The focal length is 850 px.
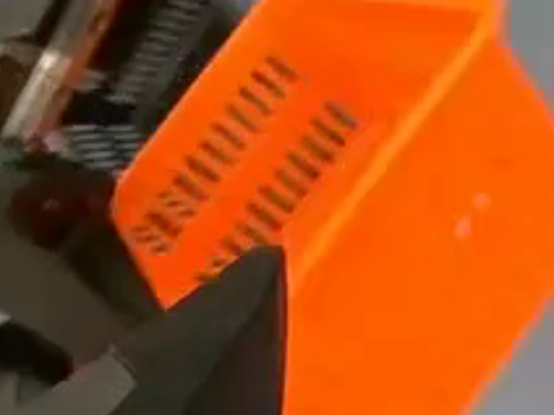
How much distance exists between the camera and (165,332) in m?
0.083

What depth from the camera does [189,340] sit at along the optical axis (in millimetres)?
80

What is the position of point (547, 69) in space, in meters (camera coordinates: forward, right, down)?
(0.333, 0.110, -0.056)

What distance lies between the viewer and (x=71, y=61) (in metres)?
0.197

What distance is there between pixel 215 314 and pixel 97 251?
0.132 meters

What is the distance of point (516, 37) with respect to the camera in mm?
341

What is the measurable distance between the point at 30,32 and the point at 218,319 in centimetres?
12.6

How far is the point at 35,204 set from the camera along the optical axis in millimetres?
206

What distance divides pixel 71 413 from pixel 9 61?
143 millimetres

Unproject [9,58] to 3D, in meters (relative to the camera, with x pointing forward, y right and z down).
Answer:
(0.194, -0.060, -0.034)

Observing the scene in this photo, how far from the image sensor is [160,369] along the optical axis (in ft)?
0.245

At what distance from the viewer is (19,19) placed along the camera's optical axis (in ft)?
0.623

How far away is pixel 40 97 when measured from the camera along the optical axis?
7.85 inches

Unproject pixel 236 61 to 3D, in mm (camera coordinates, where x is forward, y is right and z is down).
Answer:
(246, -11, -43)

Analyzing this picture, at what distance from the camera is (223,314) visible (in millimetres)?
87
